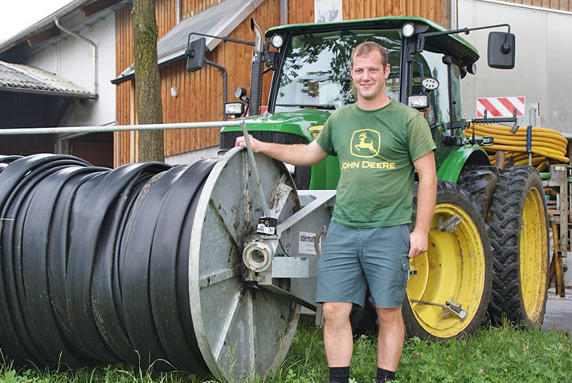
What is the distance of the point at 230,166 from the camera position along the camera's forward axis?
3638 mm

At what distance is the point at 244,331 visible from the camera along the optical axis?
3684 millimetres

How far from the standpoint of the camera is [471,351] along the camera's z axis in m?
4.61

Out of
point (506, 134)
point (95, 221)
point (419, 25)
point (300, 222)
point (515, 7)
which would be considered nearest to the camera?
point (95, 221)

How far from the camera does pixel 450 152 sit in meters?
5.91

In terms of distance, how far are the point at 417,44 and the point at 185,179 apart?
2.41 meters

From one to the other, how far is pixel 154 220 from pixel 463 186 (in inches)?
122

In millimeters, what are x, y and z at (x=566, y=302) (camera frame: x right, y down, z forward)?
(3646, 1435, 9418)

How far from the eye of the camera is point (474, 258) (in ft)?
17.0

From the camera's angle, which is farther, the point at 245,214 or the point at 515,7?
the point at 515,7

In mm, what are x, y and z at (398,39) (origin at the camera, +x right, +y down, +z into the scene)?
(825, -1107, 5320)

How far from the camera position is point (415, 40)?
522 centimetres

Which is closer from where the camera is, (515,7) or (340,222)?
(340,222)

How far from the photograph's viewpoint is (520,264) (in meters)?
5.90

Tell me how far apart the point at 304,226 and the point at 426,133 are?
0.95 m

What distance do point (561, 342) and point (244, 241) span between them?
8.17 feet

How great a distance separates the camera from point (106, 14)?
18439 millimetres

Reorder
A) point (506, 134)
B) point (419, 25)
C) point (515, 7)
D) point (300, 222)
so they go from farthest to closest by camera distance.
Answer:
1. point (515, 7)
2. point (506, 134)
3. point (419, 25)
4. point (300, 222)

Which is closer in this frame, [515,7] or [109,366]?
[109,366]

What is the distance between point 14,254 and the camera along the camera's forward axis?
362 cm

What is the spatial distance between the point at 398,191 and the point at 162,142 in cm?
473

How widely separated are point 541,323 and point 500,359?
2160 millimetres

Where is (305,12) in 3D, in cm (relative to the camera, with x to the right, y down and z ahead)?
(36, -326, 1330)
